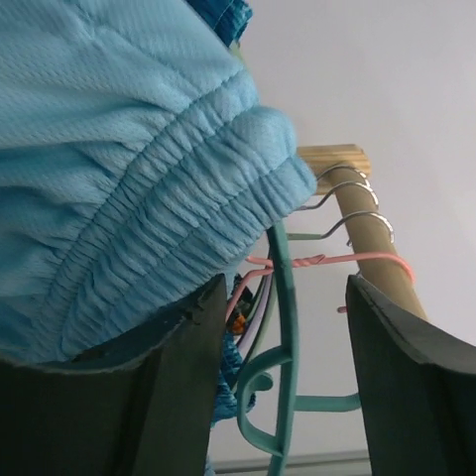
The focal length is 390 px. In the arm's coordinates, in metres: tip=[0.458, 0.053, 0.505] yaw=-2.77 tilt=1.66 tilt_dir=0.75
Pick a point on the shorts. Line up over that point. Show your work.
Shorts: pixel (96, 149)
Going straight down, the gripper lands at: (10, 300)
Offset right in the picture ~ 0.004 m
Offset up in the picture ~ -0.056 m (as if seen from straight overhead; perspective puts the point's pixel above the landing spot)
Picture right, in the arm's axes = (cos(yaw), sin(yaw)) = (cos(-2.77), sin(-2.77)) = (-0.932, -0.363)
Picture up, in the arm's axes = (-sin(yaw), cos(yaw)) = (0.363, -0.932)
Move = offset right * picture right + offset up * picture up = 0.004 * (-0.932, -0.363) + (-0.056) * (0.363, -0.932) = (-0.024, 0.051) m
Goal = tip + move = (0.458, 0.053) + (-0.024, 0.051) = (0.434, 0.104) m
Length of the move = sqrt((-0.024)**2 + 0.051**2) = 0.056 m
Already lined up (within 0.02 m)? 0.056 >= 0.02, so no
